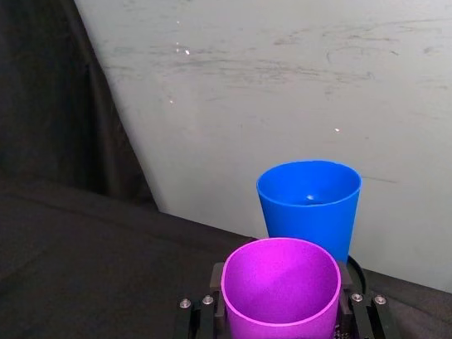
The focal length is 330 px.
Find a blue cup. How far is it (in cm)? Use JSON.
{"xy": [308, 196], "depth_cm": 23.1}
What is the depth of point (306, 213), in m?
0.185
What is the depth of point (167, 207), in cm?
101.4
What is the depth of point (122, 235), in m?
0.466
